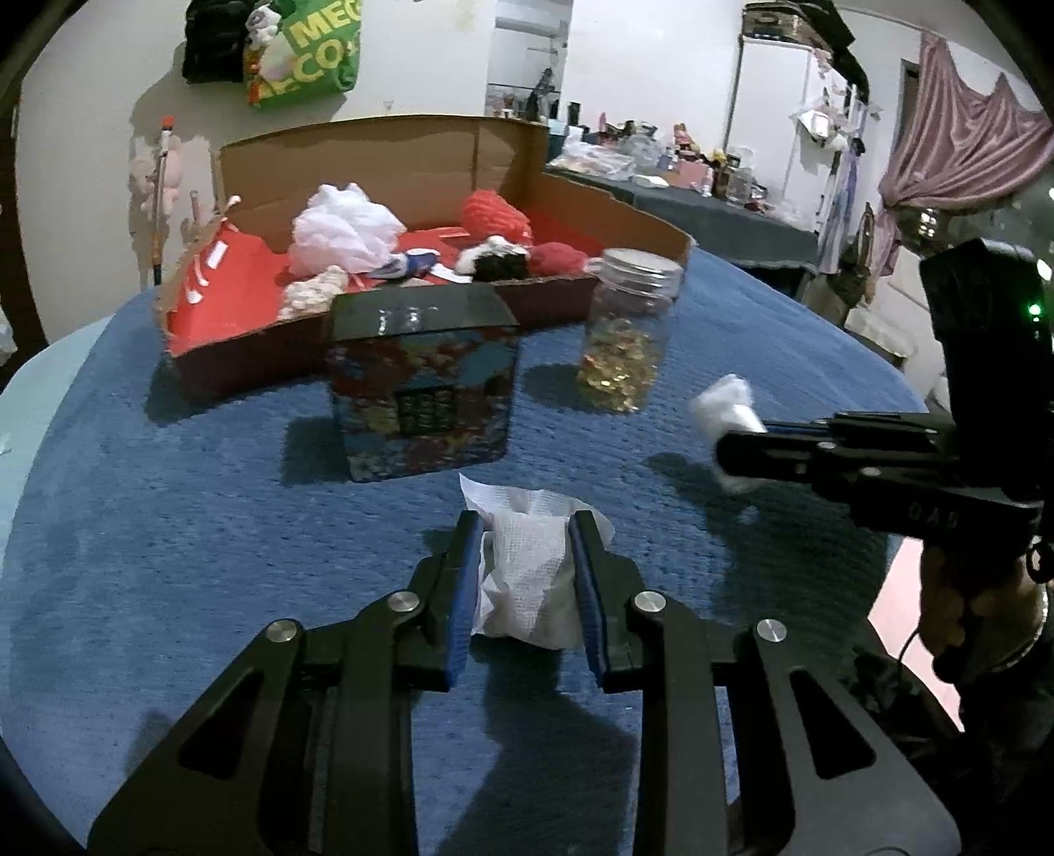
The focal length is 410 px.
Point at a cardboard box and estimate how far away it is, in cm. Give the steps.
Position in the image: (422, 376)
Endpoints: (331, 391), (516, 362)
Size in pixels = √((516 - 331)² + (391 - 362)²) = 187 px
Real size ≈ 6.6 cm
Distance = focal length · real size / size in pixels = 410 · 6.6 / 187 = 14.5 cm
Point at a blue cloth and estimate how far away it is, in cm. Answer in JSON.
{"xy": [243, 498], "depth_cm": 13.6}
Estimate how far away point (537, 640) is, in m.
0.105
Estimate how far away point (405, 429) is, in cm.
14.7
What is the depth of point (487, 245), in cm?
33.5
